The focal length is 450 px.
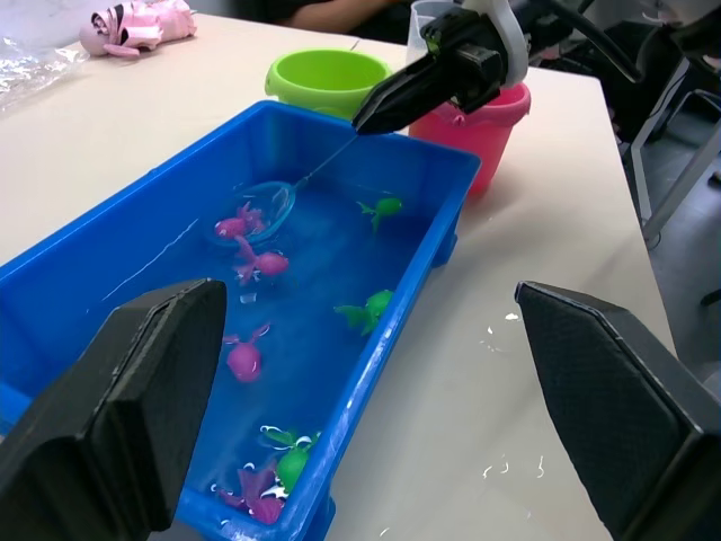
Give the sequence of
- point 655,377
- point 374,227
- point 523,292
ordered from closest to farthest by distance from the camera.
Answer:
point 655,377
point 523,292
point 374,227

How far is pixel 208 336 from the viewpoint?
0.290 ft

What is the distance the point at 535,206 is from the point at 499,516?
30.9cm

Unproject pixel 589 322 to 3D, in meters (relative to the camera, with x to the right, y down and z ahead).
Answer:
(0.039, 0.008, 0.074)

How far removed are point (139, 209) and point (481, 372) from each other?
0.828ft

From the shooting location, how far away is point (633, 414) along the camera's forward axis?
6.4 cm

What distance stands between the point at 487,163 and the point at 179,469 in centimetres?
40.3

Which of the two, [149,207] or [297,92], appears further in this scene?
[297,92]

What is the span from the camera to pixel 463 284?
35.0 cm

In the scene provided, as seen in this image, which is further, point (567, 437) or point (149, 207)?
point (149, 207)

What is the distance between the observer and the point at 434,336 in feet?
1.016

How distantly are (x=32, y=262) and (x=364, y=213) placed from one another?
0.241 metres

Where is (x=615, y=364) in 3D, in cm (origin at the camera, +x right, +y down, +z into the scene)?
(4.0, 1.4, 6.7)

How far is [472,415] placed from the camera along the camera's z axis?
270 mm

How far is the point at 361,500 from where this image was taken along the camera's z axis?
8.94 inches

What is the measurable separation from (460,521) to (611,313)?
7.65 inches

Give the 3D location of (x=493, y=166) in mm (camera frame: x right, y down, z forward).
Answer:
(134, -104, 431)

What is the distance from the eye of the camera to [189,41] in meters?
0.762

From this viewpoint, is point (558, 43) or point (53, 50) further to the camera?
point (53, 50)

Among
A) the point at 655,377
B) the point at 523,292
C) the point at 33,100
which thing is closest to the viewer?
the point at 655,377

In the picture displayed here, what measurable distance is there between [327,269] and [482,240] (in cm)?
15.2

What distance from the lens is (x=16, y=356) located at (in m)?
0.241

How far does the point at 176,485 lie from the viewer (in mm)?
70
